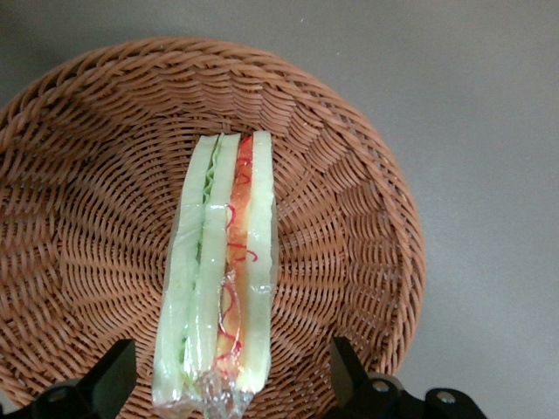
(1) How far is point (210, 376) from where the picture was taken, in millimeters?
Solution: 137 mm
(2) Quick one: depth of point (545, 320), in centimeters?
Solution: 28.4 cm
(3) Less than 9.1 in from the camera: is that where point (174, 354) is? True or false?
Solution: true
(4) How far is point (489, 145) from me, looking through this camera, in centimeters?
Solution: 25.2 cm
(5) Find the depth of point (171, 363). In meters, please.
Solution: 0.137 m
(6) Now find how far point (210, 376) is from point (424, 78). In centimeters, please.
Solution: 23.4 cm
